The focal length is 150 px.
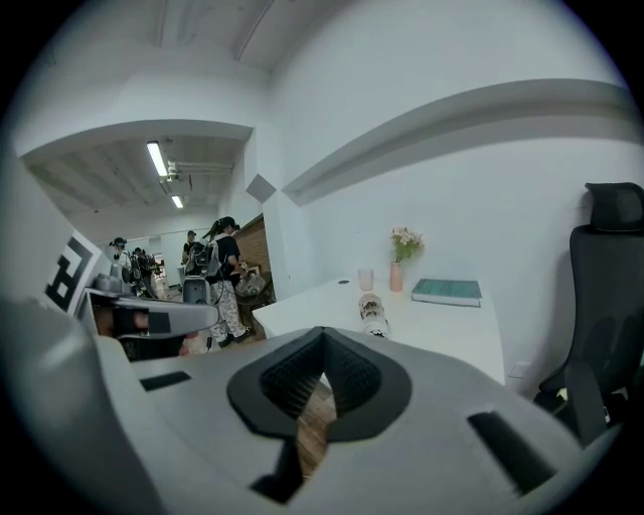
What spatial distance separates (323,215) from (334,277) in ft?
1.500

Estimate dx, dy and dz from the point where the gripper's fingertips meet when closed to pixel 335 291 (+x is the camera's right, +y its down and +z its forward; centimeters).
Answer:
(7.4, 13.8, 65.6)

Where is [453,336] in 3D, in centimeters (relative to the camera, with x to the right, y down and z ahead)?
(32.6, 20.6, 27.9)

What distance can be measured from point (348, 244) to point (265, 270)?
1726 millimetres

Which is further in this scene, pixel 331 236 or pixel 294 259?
pixel 294 259

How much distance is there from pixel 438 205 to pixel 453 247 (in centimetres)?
18.8

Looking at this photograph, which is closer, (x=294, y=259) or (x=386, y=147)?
(x=386, y=147)

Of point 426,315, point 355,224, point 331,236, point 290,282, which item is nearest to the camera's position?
point 426,315

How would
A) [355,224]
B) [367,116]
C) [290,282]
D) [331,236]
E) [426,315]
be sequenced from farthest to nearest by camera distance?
1. [290,282]
2. [331,236]
3. [355,224]
4. [367,116]
5. [426,315]

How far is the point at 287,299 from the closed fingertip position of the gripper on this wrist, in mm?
670

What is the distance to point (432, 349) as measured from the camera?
26.6 centimetres

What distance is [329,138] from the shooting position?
0.712 meters

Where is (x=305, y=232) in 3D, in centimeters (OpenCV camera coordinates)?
(-14.7, -18.3, 128.7)

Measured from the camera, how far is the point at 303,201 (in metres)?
1.243

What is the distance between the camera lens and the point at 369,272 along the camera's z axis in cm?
68.4

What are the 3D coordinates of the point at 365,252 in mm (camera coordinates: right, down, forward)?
(252, -7, 861)

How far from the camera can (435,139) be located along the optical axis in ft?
1.528

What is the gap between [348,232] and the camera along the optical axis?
0.932 metres

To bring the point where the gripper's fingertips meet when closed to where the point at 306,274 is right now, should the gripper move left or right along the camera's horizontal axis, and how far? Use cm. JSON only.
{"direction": "left", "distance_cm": 13.4}

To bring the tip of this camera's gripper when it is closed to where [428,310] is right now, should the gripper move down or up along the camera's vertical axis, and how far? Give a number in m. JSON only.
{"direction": "down", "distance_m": 0.134}

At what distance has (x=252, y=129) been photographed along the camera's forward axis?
109.7 cm

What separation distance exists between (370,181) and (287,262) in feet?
2.809

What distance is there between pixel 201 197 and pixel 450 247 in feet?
19.341

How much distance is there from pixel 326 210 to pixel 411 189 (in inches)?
22.93

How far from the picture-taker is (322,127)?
73.0 centimetres

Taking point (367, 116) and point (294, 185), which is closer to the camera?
point (367, 116)

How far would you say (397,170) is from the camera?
2.067ft
